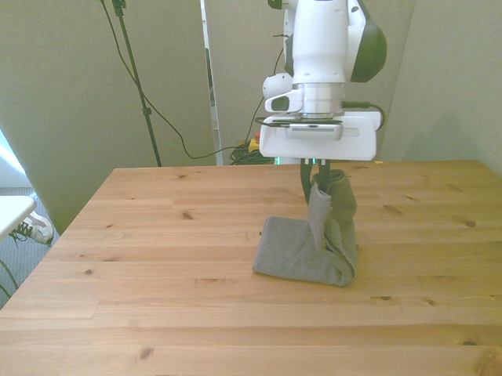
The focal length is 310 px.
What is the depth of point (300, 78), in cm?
48.7
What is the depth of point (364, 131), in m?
0.498
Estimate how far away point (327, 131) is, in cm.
51.6
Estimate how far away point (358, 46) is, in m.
0.526
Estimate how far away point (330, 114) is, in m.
0.503
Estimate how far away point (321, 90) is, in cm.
47.3
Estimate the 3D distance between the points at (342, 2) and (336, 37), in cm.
5.0
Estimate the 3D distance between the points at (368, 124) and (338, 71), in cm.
9.7
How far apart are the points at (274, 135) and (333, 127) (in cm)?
10.1
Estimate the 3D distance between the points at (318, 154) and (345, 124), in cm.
6.6
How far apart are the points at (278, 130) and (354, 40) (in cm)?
20.1
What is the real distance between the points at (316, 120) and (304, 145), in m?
0.050
